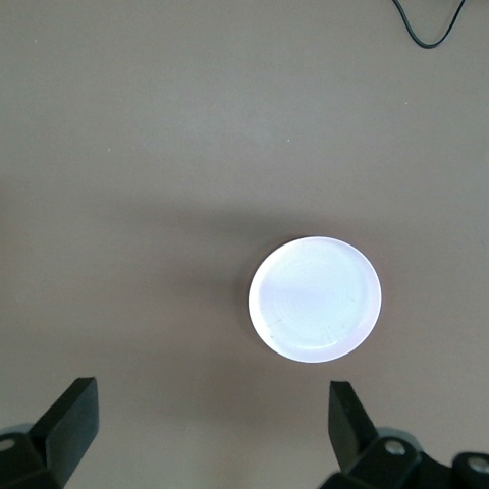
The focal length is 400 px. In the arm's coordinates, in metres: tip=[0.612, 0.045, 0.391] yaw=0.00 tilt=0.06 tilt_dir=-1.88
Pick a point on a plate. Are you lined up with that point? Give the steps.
Plate: pixel (315, 299)
Where the gripper would land: (237, 239)
Gap right in the picture: about 0.109 m
Gap up in the picture: about -0.086 m
Picture right, in the arm's axes = (cos(yaw), sin(yaw)) = (cos(0.00), sin(0.00)) = (1.000, 0.000)
Picture up, in the arm's axes = (-sin(yaw), cos(yaw)) = (0.000, 1.000)
Move = gap right * picture right + gap up * picture up = 0.109 * (1.000, 0.000) + (-0.086) * (0.000, 1.000) = (0.109, -0.086) m
New position = tip + move = (0.612, 0.045) + (0.109, -0.086) = (0.721, -0.041) m
Length of the move = sqrt(0.109^2 + (-0.086)^2) = 0.139 m
Lined up (within 0.02 m)? 0.139 >= 0.02, so no
